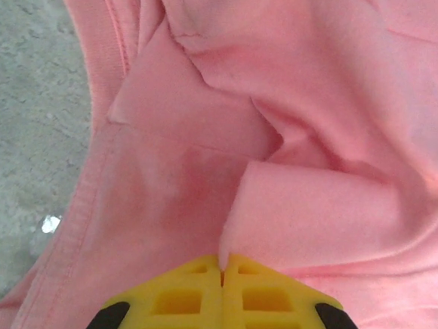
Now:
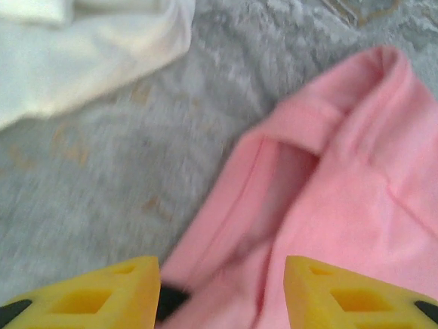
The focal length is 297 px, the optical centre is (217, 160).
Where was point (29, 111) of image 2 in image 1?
out of view
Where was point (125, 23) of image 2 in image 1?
out of view
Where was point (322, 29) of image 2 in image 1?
out of view
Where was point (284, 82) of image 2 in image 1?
out of view
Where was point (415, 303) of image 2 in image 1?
on the gripper
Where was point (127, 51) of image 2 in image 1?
out of view
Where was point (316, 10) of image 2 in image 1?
out of view
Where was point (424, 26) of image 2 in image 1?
out of view
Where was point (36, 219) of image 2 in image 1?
out of view
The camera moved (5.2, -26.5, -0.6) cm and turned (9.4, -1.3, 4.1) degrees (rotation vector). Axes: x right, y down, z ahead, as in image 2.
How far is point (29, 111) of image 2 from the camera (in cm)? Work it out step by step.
Same point in image 1: out of view, so can't triangulate
Depth ≈ 10.2 cm
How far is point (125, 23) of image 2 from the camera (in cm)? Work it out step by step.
Same point in image 1: out of view, so can't triangulate
Depth ≈ 10.0 cm
